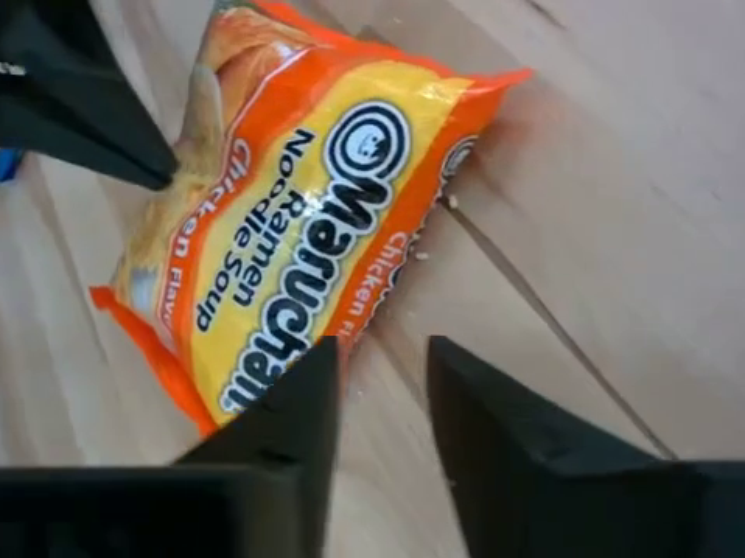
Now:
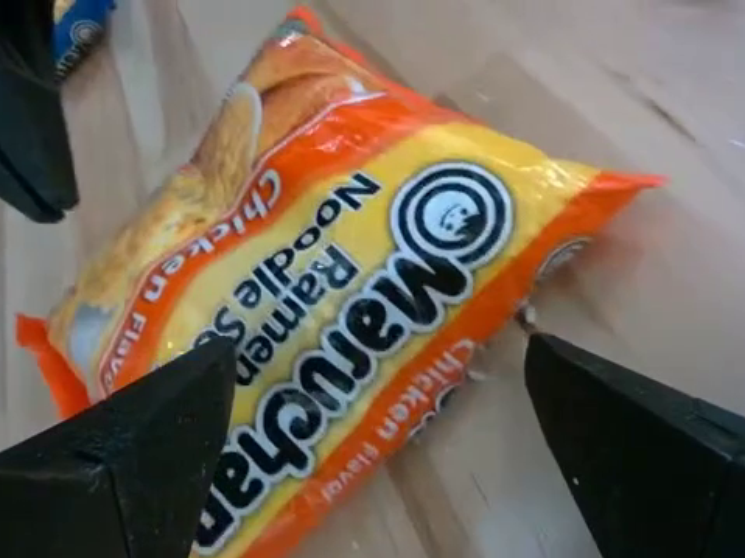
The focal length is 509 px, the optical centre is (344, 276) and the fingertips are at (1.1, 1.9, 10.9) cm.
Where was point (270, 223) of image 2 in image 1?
[250, 181]
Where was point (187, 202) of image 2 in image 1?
[187, 174]
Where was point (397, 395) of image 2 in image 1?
[359, 283]
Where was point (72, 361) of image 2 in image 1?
[137, 311]
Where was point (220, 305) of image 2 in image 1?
[226, 250]
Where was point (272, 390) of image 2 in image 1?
[268, 303]
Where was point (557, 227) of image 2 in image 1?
[445, 135]
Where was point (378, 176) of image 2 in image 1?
[312, 127]
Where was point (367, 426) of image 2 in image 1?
[342, 310]
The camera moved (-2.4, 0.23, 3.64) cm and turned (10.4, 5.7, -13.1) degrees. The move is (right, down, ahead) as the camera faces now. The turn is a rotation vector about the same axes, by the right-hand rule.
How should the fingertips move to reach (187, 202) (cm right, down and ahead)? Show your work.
Same point in image 1: (187, 174)
Lens distortion: small
Without the rotation = (187, 174) rotated by (-10.4, -5.7, 13.1) degrees = (152, 226)
Parallax in x = 152 − 187 = -35 px
Pixels from centre = 152 − 344 = -192 px
Depth = (focal length × move right − pixels from centre × move ahead) / parallax = (509 × (-2.4) − (-192) × 3.64) / (-35) = (-1221.6 − (-698.88)) / (-35) = -522.72 / (-35) = 14.9 cm
Right of the camera = (x − centre x) × depth / focal length = (187 − 344) × 14.9 / 509 = -4.6 cm
Down from the camera = (y − centre y) × depth / focal length = (202 − 276) × 14.9 / 509 = -2.2 cm
From the fingertips = (right, down, depth) − fingertips = (-4.6, -2.2, 14.9) − (1.1, 1.9, 10.9) = (-5.7, -4.1, 4.0) cm
Would closing now pinch that exact spot? no
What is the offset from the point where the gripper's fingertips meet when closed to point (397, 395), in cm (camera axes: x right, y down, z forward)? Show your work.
Same point in image 1: (359, 283)
Lens distortion: small
Without the rotation = (359, 283) rotated by (-10.4, -5.7, 13.1) degrees = (296, 374)
Parallax in x = 296 − 397 = -101 px
Pixels from centre = 296 − 344 = -48 px
Depth = (focal length × move right − pixels from centre × move ahead) / parallax = (509 × (-2.4) − (-48) × 3.64) / (-101) = (-1221.6 − (-174.72)) / (-101) = -1046.88 / (-101) = 10.4 cm
Right of the camera = (x − centre x) × depth / focal length = (397 − 344) × 10.4 / 509 = 1.1 cm
Down from the camera = (y − centre y) × depth / focal length = (395 − 276) × 10.4 / 509 = 2.4 cm
From the fingertips = (right, down, depth) − fingertips = (1.1, 2.4, 10.4) − (1.1, 1.9, 10.9) = (0.0, 0.5, -0.5) cm
Would closing now pinch that exact spot? yes
